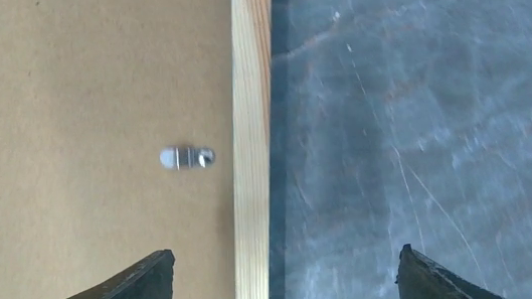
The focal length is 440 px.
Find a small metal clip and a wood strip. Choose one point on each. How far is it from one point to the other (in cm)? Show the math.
Small metal clip: pixel (180, 157), depth ≈ 18.8 cm
Wood strip: pixel (248, 27), depth ≈ 17.5 cm
Difference in the image plane ≈ 5.9 cm
Depth difference = 18.8 - 17.5 = 1.3 cm
Straight-line distance = √(difference in the image plane² + depth difference²) = √(5.9² + 1.3²) = 6.0 cm
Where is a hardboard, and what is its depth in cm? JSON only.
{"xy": [50, 69], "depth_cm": 17.7}
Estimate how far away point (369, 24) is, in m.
0.189
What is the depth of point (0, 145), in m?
0.181
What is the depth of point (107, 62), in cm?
17.8
